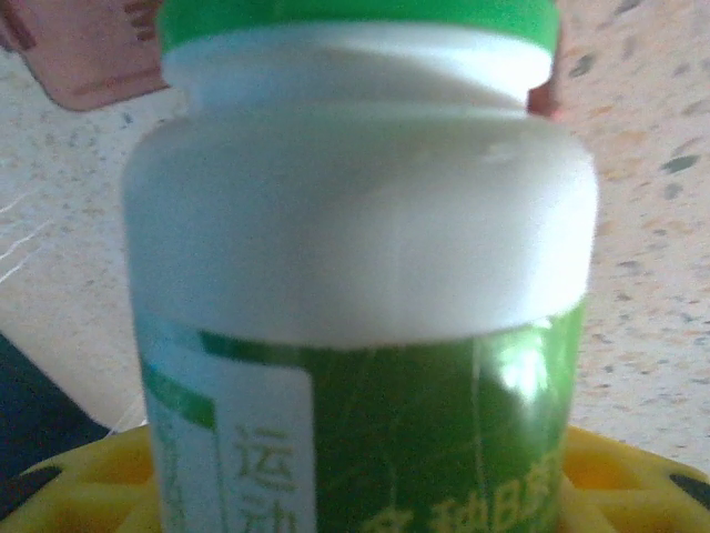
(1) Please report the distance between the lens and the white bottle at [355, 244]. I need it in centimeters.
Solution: 3.7
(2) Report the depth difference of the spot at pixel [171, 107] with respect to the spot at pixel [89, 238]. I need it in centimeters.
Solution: -7.9
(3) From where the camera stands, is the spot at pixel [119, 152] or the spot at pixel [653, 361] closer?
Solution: spot at pixel [653, 361]
